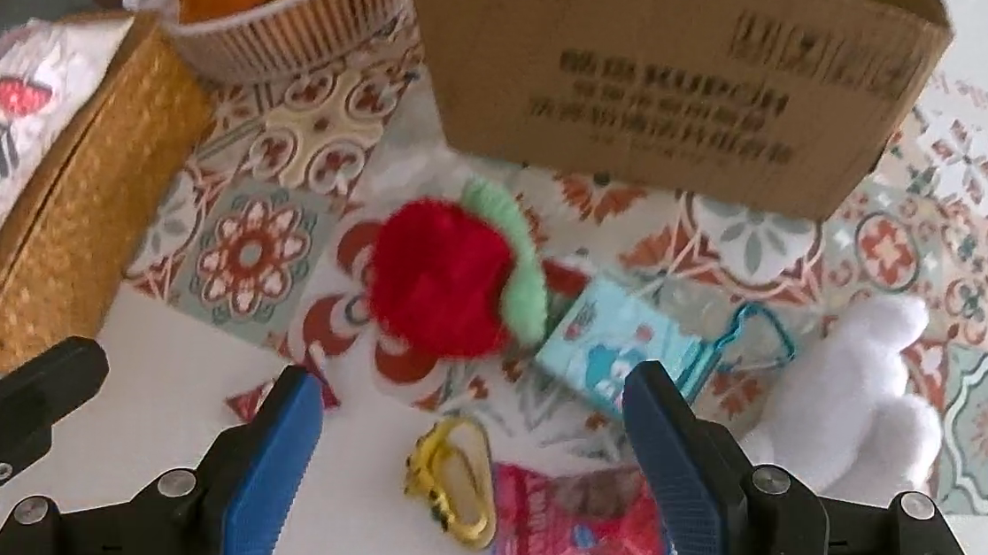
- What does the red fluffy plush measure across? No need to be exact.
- 56 mm
